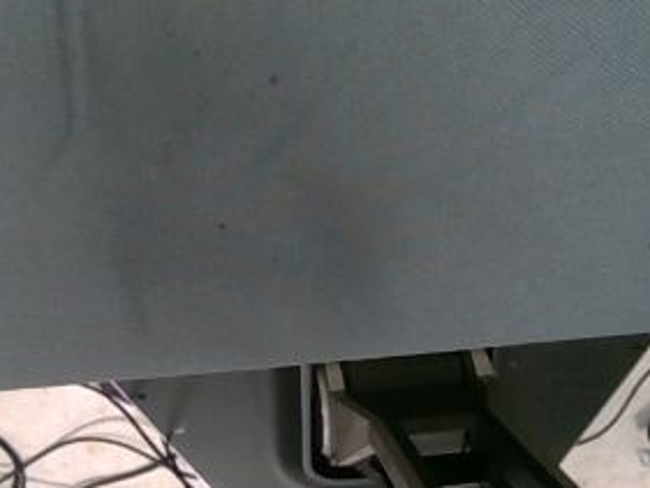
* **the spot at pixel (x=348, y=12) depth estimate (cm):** 21.0
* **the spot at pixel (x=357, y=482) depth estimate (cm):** 97.1
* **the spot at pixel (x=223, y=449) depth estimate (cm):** 94.3
